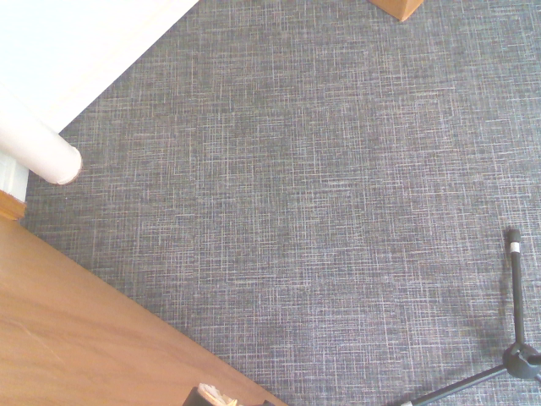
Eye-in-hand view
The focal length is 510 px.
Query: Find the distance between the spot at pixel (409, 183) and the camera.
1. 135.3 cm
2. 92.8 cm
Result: 1
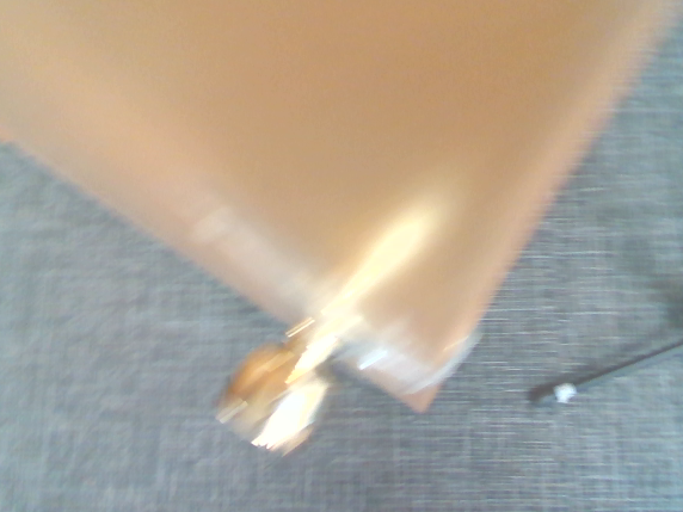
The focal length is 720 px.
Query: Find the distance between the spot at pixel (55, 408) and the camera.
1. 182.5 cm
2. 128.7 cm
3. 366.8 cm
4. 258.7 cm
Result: 2
